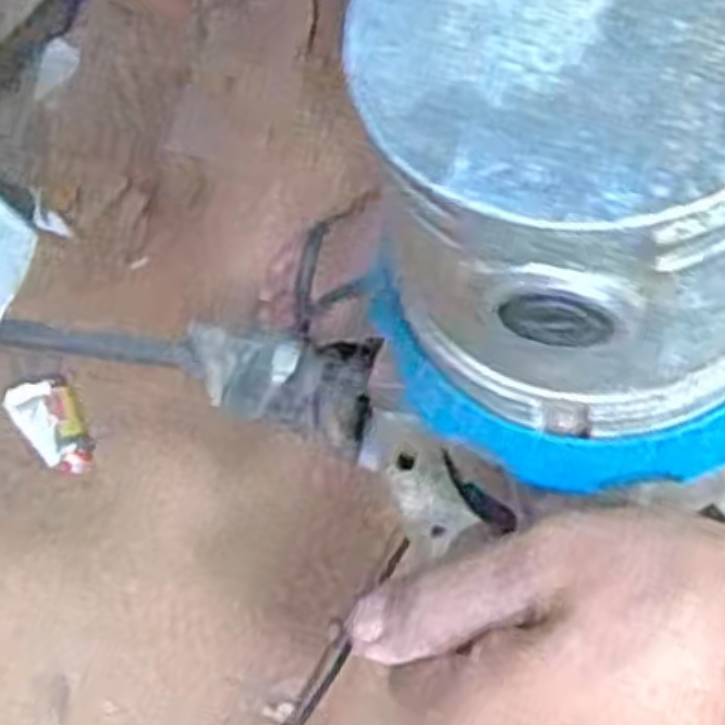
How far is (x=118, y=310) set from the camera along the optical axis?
3.676 ft

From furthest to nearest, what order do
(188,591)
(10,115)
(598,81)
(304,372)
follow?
(10,115), (188,591), (304,372), (598,81)

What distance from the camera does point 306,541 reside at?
1048 mm

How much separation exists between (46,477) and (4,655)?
6.14 inches

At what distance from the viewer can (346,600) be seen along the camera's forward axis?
3.391ft

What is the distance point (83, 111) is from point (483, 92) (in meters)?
1.043

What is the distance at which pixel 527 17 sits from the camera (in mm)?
220

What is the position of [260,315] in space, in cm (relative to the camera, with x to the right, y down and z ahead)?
(-9.2, -4.3, 106.2)

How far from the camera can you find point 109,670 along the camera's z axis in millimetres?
1040

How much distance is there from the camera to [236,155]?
116.8 centimetres

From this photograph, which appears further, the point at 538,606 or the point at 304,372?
the point at 304,372

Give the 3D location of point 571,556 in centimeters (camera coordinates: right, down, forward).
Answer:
(4.5, 4.2, 25.9)

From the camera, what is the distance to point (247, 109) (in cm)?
118.1

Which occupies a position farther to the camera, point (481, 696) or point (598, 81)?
point (481, 696)

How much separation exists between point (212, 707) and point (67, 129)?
1.890 feet

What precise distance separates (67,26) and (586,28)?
1.078m

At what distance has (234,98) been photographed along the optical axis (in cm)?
118.3

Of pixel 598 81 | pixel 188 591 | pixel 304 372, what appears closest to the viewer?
pixel 598 81

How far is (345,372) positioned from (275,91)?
819 millimetres

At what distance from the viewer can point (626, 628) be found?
24.6 cm

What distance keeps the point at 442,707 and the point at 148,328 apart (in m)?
0.871

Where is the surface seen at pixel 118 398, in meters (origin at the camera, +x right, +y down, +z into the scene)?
(-0.226, 0.032, 1.100)

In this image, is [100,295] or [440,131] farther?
[100,295]
